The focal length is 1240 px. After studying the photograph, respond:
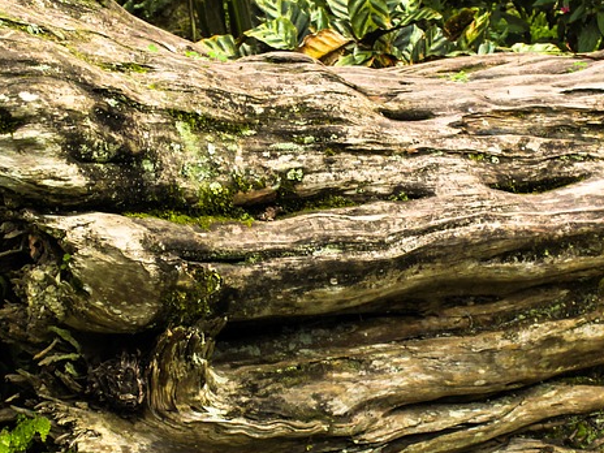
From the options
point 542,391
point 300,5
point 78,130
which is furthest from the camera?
point 300,5

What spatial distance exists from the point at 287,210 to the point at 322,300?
0.29 m

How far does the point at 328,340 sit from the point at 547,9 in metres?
3.06

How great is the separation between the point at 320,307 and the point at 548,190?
0.93 meters

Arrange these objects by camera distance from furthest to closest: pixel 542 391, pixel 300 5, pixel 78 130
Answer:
pixel 300 5 > pixel 542 391 > pixel 78 130

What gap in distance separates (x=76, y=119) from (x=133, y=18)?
0.97 m

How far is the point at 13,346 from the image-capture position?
332 cm

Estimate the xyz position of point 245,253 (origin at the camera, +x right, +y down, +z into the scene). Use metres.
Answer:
(-0.16, 0.07, 3.41)

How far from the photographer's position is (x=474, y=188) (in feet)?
12.6

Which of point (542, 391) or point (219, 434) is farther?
point (542, 391)

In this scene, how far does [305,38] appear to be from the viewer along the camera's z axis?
504 cm

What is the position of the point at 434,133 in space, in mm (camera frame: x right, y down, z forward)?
(423, -298, 3981)

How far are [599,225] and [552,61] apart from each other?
89cm

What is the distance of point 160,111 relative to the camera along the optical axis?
3474 millimetres

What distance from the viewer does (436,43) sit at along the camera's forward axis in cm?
520

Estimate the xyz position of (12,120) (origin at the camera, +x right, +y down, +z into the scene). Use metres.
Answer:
(-0.74, -0.27, 3.17)

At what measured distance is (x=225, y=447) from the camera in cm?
339

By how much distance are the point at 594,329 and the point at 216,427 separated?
1342 mm

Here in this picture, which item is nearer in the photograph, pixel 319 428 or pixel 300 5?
pixel 319 428

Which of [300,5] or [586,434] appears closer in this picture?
[586,434]

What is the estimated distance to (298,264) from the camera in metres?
3.48

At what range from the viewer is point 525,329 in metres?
3.91

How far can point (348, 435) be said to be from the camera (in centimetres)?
358
